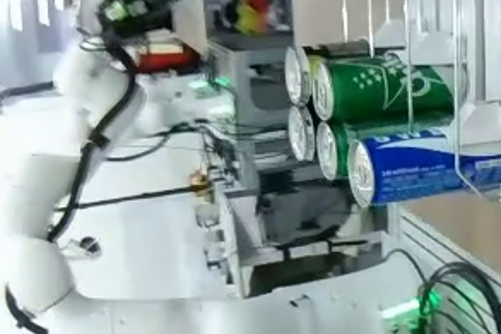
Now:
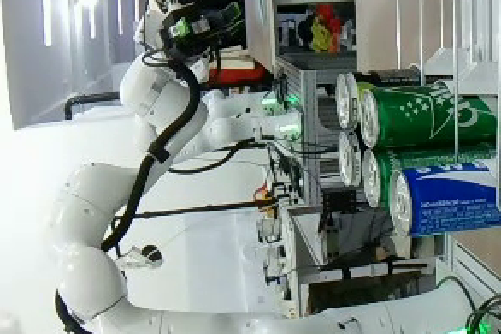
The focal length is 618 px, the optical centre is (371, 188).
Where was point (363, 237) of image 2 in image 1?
[301, 217]
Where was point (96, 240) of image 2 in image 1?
[42, 232]
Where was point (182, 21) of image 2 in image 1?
[118, 4]
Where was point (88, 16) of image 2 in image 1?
[13, 7]
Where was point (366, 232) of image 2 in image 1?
[303, 211]
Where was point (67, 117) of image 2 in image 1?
out of view
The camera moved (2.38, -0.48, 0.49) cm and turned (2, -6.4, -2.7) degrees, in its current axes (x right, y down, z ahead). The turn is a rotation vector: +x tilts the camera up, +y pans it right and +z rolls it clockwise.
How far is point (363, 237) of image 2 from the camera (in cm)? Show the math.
In image 1: (301, 217)
Lens distortion: small
Corrected for the turn = (301, 217) rotated by (-2, 6.4, 2.7) degrees = (368, 237)
Parallax in x = 368 - 363 = 5 px, too small to triangulate
Estimated depth ≈ 374.1 cm
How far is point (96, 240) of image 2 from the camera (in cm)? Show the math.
In image 1: (42, 232)
Lens distortion: too large to triangulate
Estimated depth ≈ 99.5 cm
